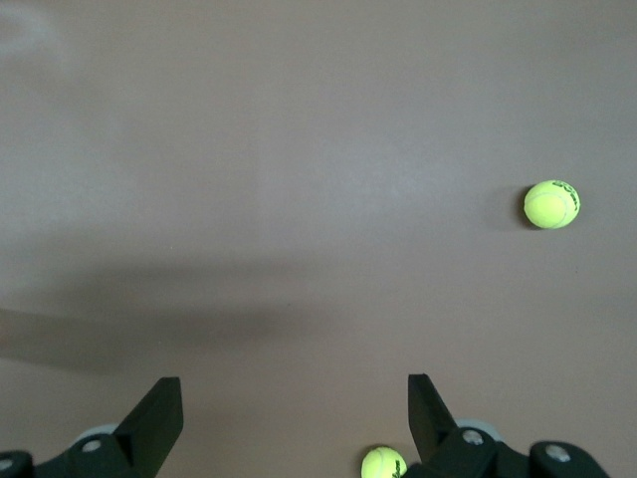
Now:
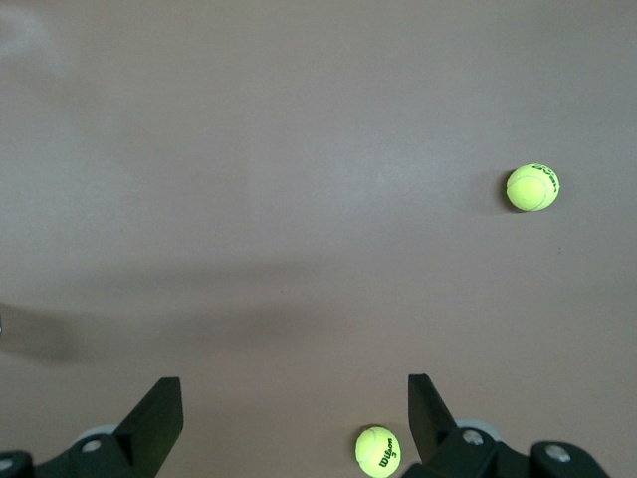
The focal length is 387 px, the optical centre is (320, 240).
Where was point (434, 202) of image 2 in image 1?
[449, 217]
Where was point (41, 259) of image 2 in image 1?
[40, 264]
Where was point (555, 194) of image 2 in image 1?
[576, 212]
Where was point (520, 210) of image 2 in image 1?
[538, 227]
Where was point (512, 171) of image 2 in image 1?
[530, 187]
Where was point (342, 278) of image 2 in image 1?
[352, 292]
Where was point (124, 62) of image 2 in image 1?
[133, 63]
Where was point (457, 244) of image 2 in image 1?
[471, 260]
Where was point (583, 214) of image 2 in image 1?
[602, 233]
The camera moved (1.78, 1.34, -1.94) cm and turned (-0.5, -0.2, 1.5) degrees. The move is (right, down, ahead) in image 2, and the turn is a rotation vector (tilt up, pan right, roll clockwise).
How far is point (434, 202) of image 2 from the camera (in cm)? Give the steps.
Match in image 1: (449, 217)
Lens distortion: small
With the camera's turn undone = (449, 217) rotated by (0.5, 0.2, -1.5) degrees = (450, 210)
Shift in x = 450 - 434 = 16 px
Pixels from centre = 450 - 320 = 130 px
Depth = (focal length * move right - pixels from centre * move ahead) / shift = (387 * 1.78 - 130 * (-1.94)) / 16 = (688.86 - (-252.2)) / 16 = 941.06 / 16 = 58.8 cm
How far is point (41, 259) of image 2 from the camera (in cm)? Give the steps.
Match in image 1: (40, 264)
Lens distortion: small
With the camera's turn undone = (40, 264) rotated by (0.5, 0.2, -1.5) degrees = (43, 268)
Shift in y = 268 - 259 = 9 px, too small to triangulate
Depth by eye: about 60.1 cm
